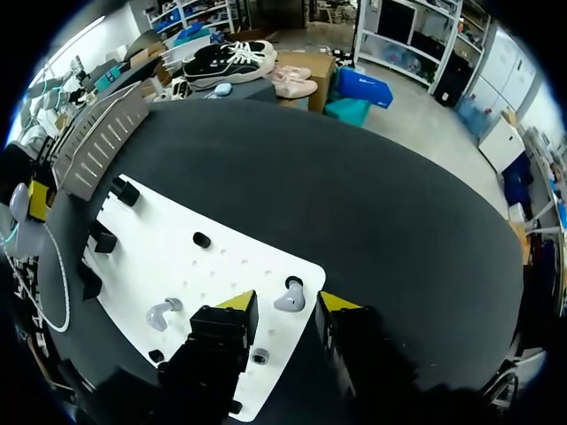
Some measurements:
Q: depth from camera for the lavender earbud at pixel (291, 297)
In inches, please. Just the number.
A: 3.8
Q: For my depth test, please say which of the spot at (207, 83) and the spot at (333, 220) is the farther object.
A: spot at (207, 83)
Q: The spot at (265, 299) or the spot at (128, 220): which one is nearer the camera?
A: spot at (265, 299)
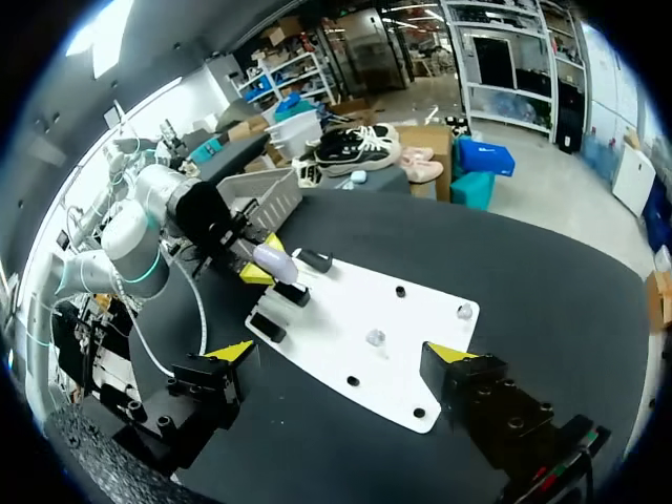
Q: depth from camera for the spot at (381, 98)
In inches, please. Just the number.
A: 135.5
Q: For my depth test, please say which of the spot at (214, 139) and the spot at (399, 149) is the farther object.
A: spot at (214, 139)
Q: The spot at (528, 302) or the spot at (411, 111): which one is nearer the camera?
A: spot at (528, 302)
